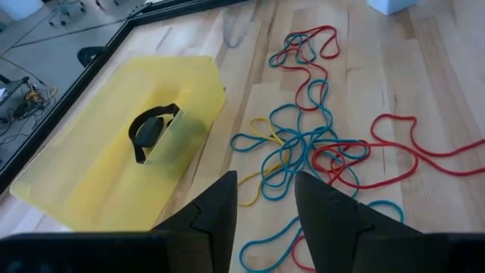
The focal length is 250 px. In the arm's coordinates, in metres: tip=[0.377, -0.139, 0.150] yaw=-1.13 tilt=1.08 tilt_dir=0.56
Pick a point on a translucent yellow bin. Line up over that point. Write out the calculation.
Translucent yellow bin: at (103, 192)
Where the gripper would land: (292, 264)
Error right in the image ≈ -0.248 m
Error up in the image ≈ 0.108 m
Image right, in the arm's axes = (cos(yaw), sin(yaw)) = (cos(-1.13), sin(-1.13)) = (0.427, -0.904)
Image up, in the arm's axes = (-sin(yaw), cos(yaw)) = (0.904, 0.427)
Move = error right × image right + error up × image up = -0.248 × (0.427, -0.904) + 0.108 × (0.904, 0.427) = (-0.008, 0.270) m
Goal = tip + move = (0.377, -0.139) + (-0.008, 0.270) = (0.369, 0.131) m
Distance to move = √((-0.008)² + 0.270²) = 0.270 m
Lined up before the move (within 0.02 m)? 0.270 ≥ 0.02, so no
